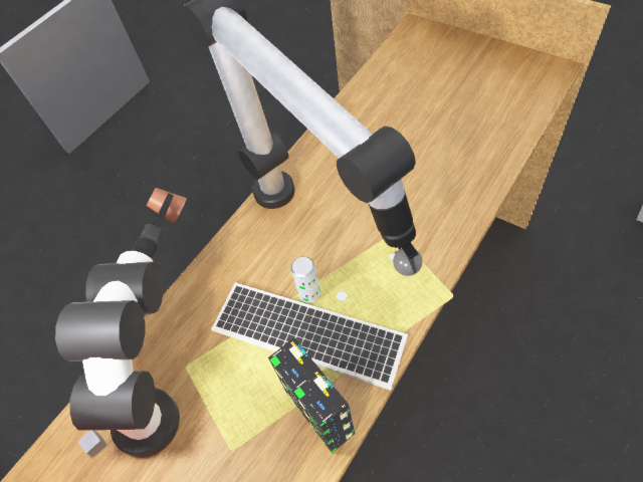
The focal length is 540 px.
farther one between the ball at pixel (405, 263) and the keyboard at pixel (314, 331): the keyboard
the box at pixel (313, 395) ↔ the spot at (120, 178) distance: 2.18 metres
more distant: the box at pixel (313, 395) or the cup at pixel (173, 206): the cup
